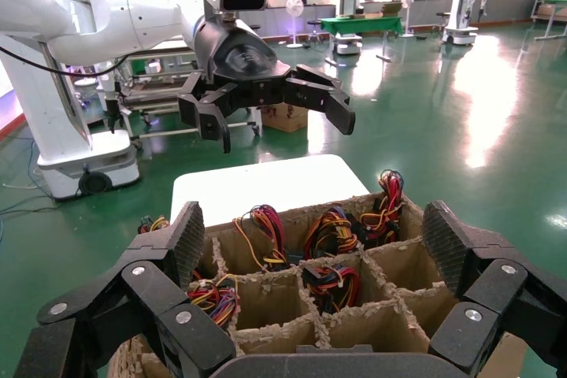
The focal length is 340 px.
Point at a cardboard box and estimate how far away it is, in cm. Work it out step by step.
Position in the image: (283, 117)
Edge pixels: (261, 117), (307, 117)
Size in the image = 307 - 261 = 46 px
Physical size: about 40.6 cm
Depth = focal length * physical size / size in the image = 340 * 40.6 / 46 = 300.1 cm
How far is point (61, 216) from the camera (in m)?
2.158
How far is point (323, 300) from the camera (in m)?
0.405
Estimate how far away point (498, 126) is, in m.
3.003
